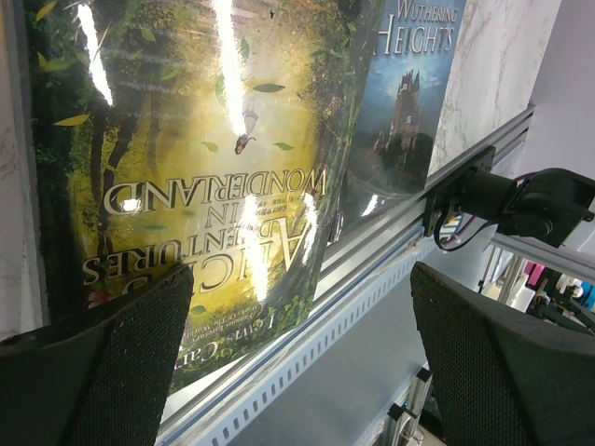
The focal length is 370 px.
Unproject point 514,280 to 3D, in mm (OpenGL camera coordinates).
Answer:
(780, -208, -1290)

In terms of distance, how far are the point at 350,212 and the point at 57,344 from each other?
9.32 inches

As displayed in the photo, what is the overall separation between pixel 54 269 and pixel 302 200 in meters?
0.112

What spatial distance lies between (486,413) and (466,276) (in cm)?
76.8

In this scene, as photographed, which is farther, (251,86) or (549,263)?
(549,263)

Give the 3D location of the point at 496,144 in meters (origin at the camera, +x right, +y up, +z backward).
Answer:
(0.321, 0.126, -0.579)

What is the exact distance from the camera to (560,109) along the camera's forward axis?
64.6cm

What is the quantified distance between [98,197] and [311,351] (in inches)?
12.01

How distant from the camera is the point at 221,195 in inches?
5.84

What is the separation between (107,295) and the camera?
12.8 cm

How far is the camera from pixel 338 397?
18.97 inches

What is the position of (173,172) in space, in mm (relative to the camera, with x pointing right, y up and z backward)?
(-43, 18, -129)

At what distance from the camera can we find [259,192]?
0.164 metres

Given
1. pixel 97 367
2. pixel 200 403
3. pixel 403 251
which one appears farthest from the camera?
pixel 403 251

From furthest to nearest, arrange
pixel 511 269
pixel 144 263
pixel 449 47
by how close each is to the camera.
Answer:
pixel 511 269 → pixel 449 47 → pixel 144 263

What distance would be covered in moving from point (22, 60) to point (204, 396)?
0.821 feet

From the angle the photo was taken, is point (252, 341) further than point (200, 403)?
No

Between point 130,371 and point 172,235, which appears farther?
point 172,235

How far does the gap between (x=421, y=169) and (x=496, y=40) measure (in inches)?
8.44

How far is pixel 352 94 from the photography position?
185 millimetres

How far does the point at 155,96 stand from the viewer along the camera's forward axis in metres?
0.114

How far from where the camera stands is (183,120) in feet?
0.406

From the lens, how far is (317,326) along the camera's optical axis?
360mm
